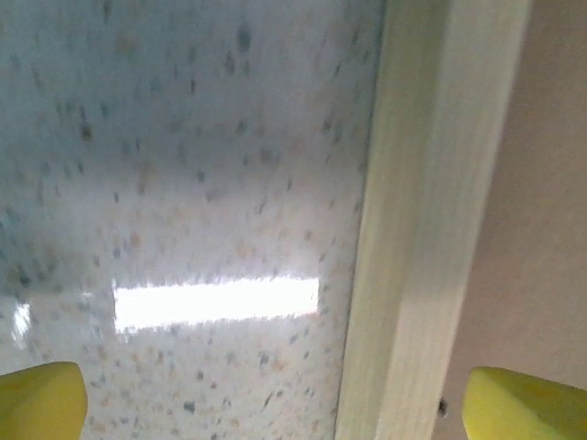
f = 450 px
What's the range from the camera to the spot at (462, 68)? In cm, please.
~9.1 cm
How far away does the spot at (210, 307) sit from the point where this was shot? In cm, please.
~12.1 cm
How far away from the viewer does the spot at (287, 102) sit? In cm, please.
~10.7 cm
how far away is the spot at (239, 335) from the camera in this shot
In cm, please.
~12.8 cm
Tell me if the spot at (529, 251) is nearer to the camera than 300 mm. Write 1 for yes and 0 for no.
1
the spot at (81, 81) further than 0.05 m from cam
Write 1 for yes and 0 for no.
1
